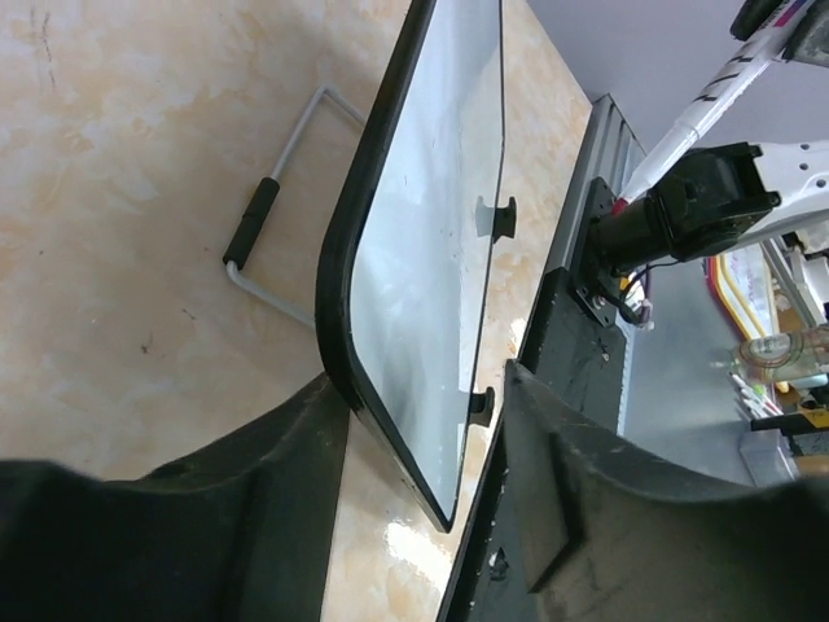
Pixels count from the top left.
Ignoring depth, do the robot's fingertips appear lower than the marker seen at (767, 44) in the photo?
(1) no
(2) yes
(2) yes
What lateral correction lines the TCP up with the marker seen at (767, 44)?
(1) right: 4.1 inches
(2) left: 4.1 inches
(1) right: 4.1 inches
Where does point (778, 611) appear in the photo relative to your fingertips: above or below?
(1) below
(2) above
(1) below
